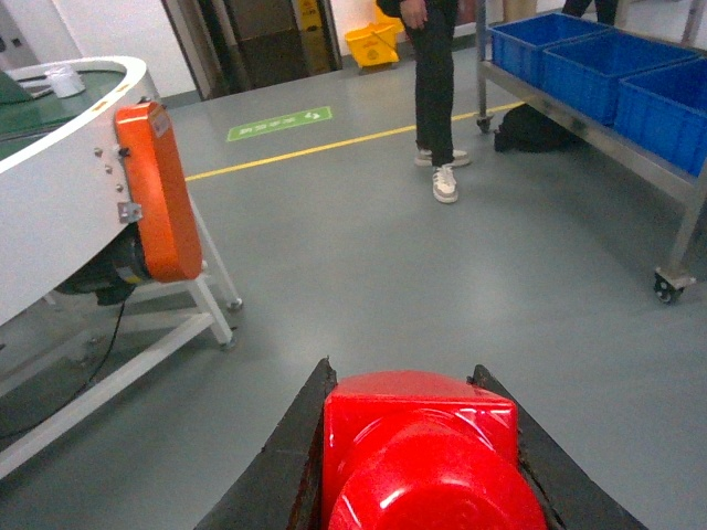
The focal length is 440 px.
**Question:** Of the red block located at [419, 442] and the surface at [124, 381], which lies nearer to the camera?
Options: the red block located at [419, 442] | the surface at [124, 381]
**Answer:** the red block located at [419, 442]

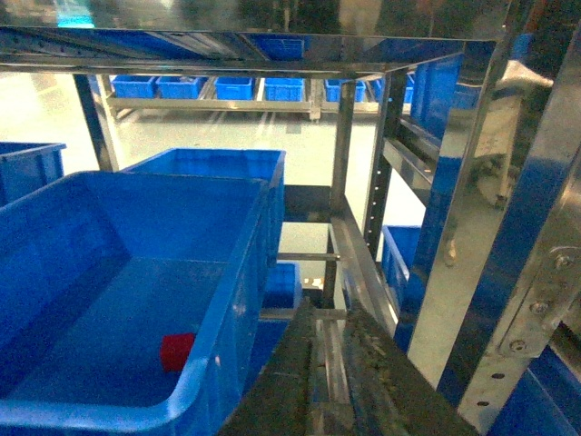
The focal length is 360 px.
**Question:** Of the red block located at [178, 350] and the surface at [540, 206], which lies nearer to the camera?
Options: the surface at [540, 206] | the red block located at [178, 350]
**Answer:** the surface at [540, 206]

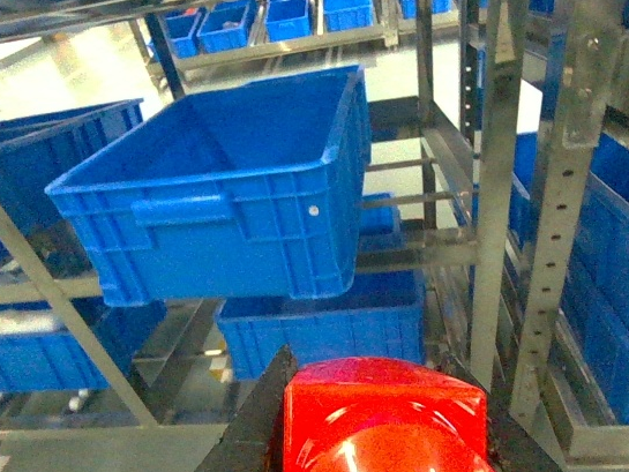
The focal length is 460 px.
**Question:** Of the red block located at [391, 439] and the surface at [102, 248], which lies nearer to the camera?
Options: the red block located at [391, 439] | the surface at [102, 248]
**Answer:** the red block located at [391, 439]

